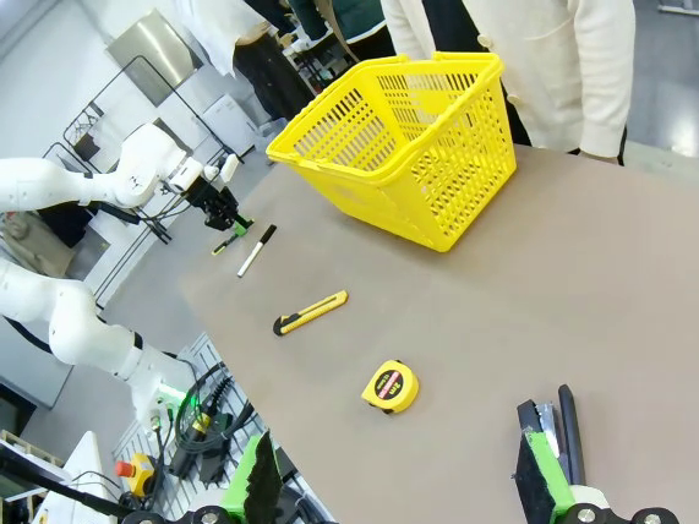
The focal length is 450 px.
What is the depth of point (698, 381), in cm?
35.7
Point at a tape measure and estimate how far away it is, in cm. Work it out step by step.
Position in the image: (393, 388)
Opposite edges: (379, 408), (407, 368)
Apparent size = √((407 − 379)² + (408 − 368)²) = 49 px
Real size ≈ 5.8 cm
Distance = focal length × real size / apparent size = 450 × 5.8 / 49 = 53.3 cm
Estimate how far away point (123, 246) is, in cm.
403.2
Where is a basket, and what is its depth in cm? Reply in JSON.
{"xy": [404, 162], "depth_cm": 46.9}
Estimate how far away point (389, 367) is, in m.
0.53
